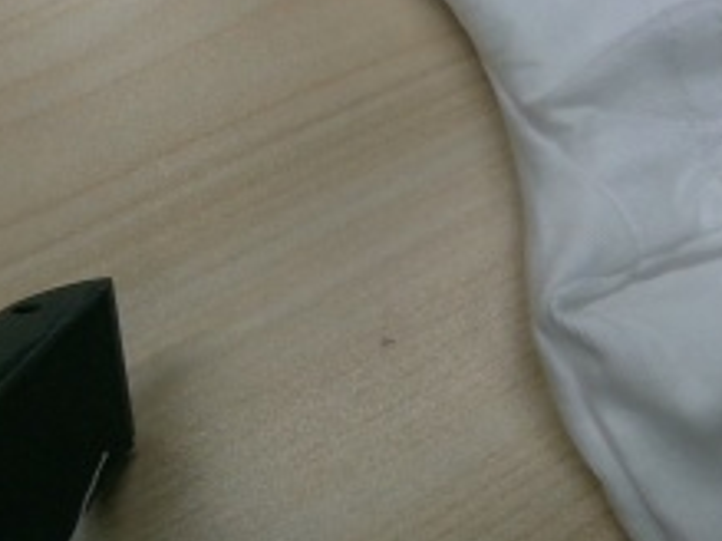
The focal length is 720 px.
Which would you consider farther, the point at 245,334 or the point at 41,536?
the point at 245,334

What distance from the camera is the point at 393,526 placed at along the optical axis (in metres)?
0.090

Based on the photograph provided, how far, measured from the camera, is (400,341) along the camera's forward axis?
101 millimetres

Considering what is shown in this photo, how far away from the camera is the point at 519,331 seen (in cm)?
10.1

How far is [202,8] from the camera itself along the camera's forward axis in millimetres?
133

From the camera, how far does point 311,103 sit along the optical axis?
0.397ft

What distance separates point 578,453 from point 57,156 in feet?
0.304

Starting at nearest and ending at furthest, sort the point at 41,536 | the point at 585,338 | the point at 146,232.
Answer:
the point at 41,536 < the point at 585,338 < the point at 146,232

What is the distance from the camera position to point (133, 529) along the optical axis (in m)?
0.092

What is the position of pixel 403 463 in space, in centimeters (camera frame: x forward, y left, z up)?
(9.4, -0.6, -2.5)

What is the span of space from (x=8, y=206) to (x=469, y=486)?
0.082m

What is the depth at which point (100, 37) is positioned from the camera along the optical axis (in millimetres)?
131

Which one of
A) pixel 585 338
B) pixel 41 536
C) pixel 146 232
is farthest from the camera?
pixel 146 232

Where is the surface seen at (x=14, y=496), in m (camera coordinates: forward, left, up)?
(0.067, 0.031, -0.020)

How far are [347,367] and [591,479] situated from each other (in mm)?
35

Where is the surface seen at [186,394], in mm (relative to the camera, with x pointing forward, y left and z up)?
(100, 24, -17)

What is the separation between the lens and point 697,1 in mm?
99

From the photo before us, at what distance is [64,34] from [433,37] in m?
0.067

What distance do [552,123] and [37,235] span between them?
3.15 inches

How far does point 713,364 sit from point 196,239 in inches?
2.97

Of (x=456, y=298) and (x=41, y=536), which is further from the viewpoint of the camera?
(x=456, y=298)

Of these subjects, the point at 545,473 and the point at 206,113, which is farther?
the point at 206,113

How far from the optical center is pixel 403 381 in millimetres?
99
